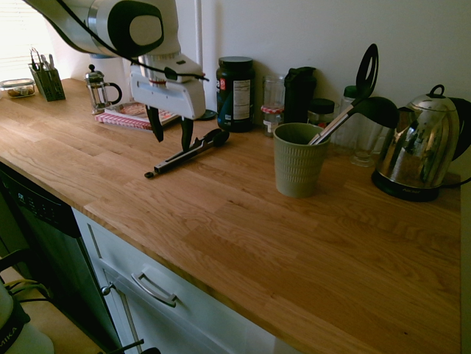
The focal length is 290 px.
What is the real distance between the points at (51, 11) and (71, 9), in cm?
3.2
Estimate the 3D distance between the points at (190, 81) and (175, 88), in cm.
4.3
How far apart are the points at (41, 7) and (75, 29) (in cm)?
5.3
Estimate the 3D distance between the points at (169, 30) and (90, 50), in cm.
15.1
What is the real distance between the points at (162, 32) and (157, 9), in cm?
3.7
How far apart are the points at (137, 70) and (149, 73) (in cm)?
7.6
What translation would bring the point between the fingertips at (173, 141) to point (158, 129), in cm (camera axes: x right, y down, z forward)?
-3.7, -3.0, -0.2
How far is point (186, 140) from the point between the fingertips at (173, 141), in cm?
5.5
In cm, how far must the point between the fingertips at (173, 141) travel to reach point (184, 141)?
5.5
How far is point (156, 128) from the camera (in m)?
0.729
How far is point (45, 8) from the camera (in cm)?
46.7
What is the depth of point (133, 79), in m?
0.674
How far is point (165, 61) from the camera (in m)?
0.576
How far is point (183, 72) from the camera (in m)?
0.569
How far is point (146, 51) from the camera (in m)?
0.516
